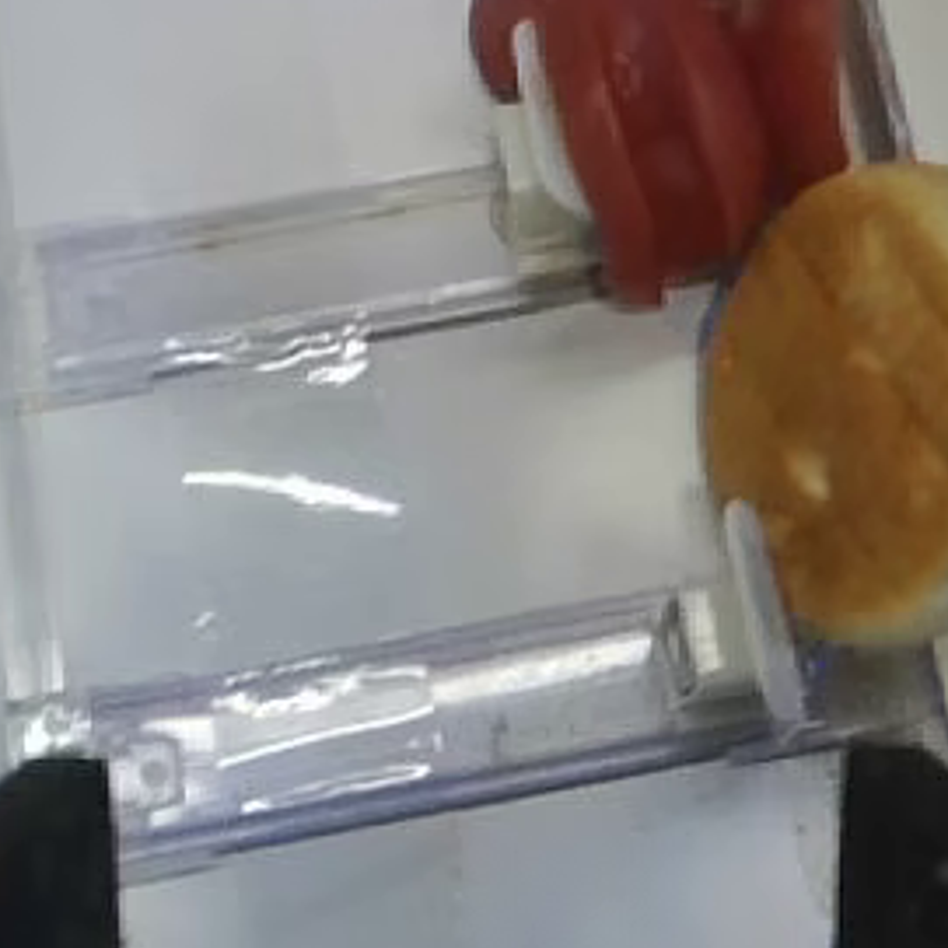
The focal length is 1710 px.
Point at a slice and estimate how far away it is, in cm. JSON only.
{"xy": [886, 383], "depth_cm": 30.4}
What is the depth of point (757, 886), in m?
0.339
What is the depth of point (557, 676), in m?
0.351
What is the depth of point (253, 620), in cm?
35.6
